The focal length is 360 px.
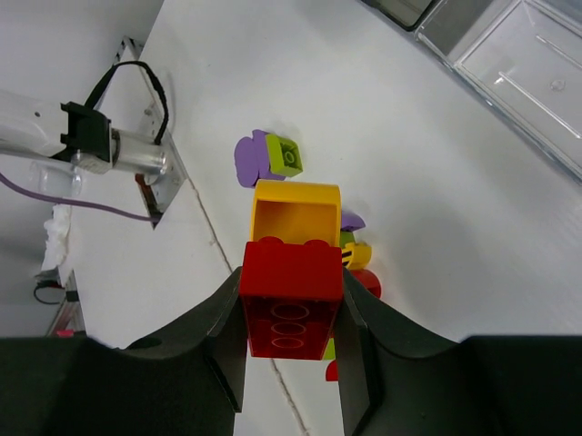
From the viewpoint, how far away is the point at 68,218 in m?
0.930

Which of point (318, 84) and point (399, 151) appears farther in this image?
point (318, 84)

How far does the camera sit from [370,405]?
0.073 metres

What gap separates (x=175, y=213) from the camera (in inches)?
22.73

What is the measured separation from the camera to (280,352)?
0.477 ft

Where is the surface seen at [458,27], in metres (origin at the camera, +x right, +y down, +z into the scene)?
(0.129, -0.156, 0.283)

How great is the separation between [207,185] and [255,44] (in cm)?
20.6

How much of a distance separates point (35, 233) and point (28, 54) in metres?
0.591

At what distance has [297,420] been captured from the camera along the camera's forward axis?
38.7 centimetres

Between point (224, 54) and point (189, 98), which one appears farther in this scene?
point (189, 98)

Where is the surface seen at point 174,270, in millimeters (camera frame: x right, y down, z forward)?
(-197, 76, 569)

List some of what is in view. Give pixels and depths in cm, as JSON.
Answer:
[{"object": "red brick", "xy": [291, 318], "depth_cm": 12.0}]

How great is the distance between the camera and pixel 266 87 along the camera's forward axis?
45.5 cm

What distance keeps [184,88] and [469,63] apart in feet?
1.495

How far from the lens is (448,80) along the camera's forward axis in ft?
0.992

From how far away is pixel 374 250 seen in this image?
340mm

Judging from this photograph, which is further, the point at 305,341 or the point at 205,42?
the point at 205,42

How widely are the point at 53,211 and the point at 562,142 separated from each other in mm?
1208
